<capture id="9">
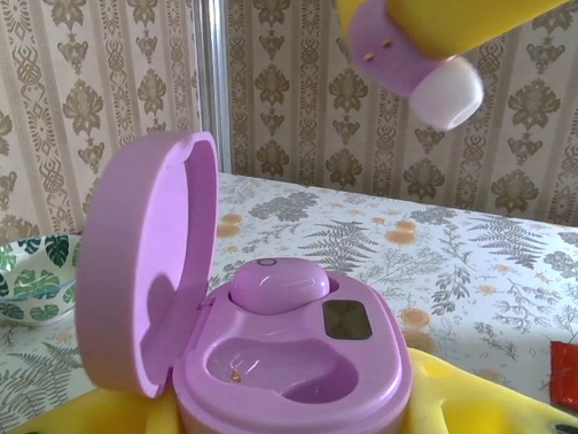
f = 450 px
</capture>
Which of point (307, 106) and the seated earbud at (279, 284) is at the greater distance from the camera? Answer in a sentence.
The farther one is point (307, 106).
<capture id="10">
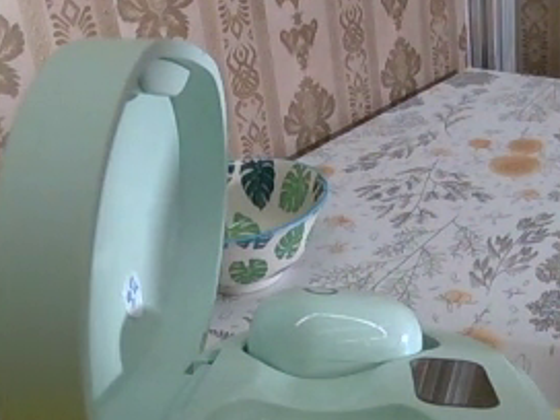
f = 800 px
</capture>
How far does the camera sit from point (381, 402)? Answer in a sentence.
It's about 78 mm away.
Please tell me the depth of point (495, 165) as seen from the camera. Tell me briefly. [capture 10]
Depth: 631 mm.
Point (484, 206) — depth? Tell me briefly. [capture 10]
Somewhere near 571 mm.
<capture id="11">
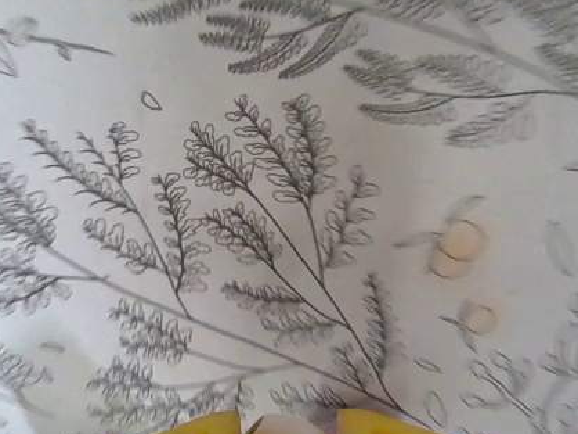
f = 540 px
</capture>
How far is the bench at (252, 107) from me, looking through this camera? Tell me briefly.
103 mm.
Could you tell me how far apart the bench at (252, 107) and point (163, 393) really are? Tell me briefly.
Best guess: 70 mm.
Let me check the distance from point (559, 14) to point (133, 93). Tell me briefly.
Estimated: 80 mm.
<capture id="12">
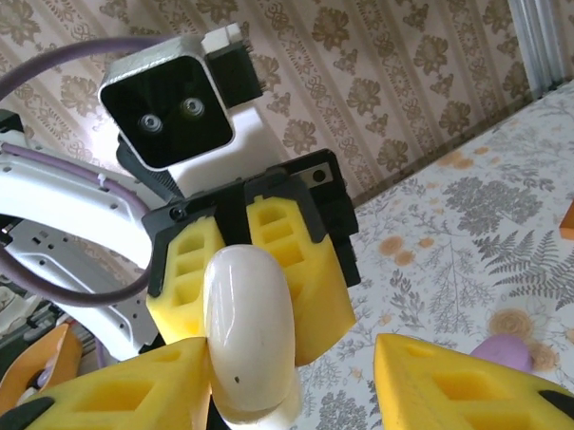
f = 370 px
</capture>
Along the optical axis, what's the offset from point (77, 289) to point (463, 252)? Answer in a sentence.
My estimate is 86 mm.
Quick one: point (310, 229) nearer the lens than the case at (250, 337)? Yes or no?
no
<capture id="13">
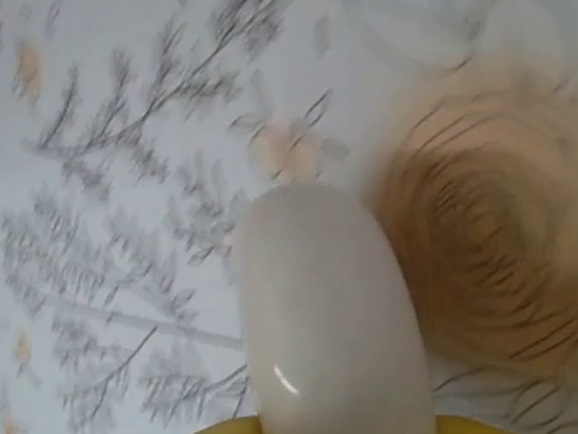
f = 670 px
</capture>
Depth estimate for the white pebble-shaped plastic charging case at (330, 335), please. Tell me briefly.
Maybe 77 mm.
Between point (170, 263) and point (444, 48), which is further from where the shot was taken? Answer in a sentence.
Point (170, 263) lies farther out.
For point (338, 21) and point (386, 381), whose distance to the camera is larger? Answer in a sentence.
The farther one is point (338, 21).
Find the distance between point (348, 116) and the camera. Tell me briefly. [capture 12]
Maybe 710 mm.
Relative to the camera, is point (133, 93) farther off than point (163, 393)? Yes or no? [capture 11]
no
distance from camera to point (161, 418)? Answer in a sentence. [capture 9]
It's 65 mm away.
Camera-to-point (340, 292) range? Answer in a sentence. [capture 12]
It's about 121 mm away.
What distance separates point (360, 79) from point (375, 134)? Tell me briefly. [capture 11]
Around 11 mm.
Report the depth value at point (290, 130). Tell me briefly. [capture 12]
Looks like 708 mm.
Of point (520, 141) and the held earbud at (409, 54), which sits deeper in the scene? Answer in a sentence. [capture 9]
Point (520, 141) sits farther back.
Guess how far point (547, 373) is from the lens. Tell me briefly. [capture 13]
92 mm or so.
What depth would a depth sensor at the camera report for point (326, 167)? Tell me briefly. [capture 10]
670 mm.
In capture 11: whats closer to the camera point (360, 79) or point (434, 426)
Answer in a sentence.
Pretty sure it's point (360, 79).
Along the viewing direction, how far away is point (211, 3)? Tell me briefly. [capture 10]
617 mm, roughly.
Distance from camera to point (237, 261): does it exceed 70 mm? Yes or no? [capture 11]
yes
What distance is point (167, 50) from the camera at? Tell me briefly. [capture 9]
Depth: 726 mm.
